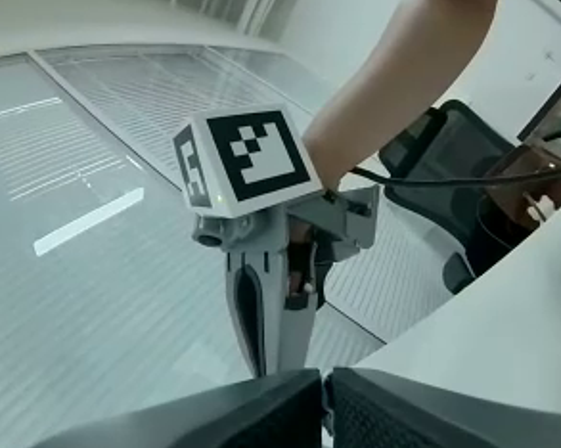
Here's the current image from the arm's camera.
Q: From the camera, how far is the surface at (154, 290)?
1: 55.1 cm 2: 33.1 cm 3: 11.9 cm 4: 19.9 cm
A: 1
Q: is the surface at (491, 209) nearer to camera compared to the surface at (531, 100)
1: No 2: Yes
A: 2
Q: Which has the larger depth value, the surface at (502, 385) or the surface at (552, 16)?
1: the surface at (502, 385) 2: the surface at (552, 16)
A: 2
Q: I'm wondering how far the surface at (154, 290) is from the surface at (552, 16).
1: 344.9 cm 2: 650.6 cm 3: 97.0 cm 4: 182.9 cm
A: 1
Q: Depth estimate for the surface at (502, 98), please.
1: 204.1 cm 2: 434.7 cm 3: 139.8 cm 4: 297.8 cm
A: 1
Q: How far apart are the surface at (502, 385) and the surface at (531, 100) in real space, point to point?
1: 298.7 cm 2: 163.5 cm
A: 1
